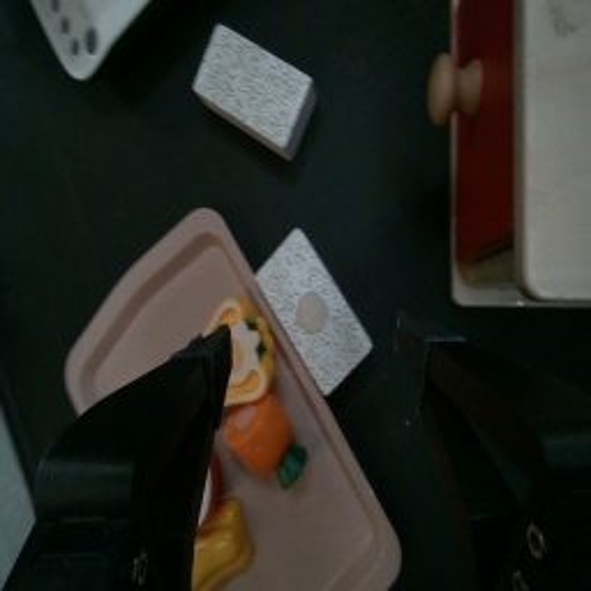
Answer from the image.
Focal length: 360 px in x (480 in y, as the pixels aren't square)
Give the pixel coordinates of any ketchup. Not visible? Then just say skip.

skip

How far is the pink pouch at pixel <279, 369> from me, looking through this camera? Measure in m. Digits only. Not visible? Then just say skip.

skip

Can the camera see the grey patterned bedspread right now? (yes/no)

No.

